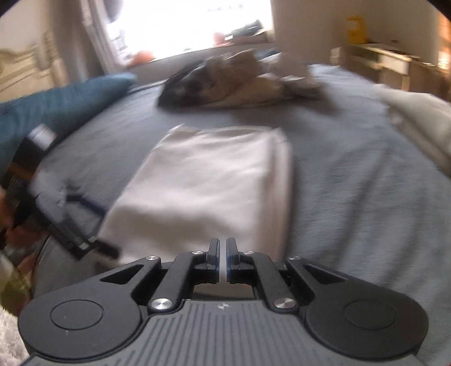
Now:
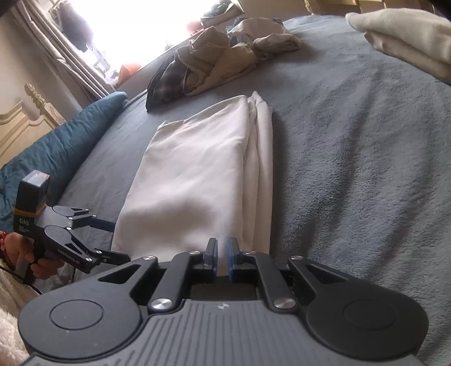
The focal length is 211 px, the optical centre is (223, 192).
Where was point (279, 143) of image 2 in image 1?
[293, 187]
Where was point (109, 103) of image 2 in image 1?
[115, 82]
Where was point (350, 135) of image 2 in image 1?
[356, 199]
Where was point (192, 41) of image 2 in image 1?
[225, 57]
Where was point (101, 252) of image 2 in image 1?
[92, 241]
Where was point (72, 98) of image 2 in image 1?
[81, 64]
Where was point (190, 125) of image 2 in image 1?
[207, 140]
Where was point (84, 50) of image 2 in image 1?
[109, 21]
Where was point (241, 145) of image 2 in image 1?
[264, 179]
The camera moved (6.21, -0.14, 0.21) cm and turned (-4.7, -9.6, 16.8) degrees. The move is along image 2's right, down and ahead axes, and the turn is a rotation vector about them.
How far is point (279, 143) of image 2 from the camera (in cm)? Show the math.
Match in image 1: (293, 187)
Lens distortion: small
Without the rotation = (293, 187) rotated by (4.7, 9.6, -16.8) degrees = (328, 142)
Disparity in x = 328 − 279 = 49 px
Pixels from centre = 328 − 223 = 105 px
Depth = (focal length × move right − pixels from centre × move ahead) ÷ disparity = (211 × 6.21 − 105 × 0.21) ÷ 49 = (1310.31 − 22.05) ÷ 49 = 1288.26 ÷ 49 = 26.3 cm
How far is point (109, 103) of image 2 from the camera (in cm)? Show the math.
Match in image 1: (115, 82)
Lens distortion: too large to triangulate
Depth by eye ≈ 103.4 cm
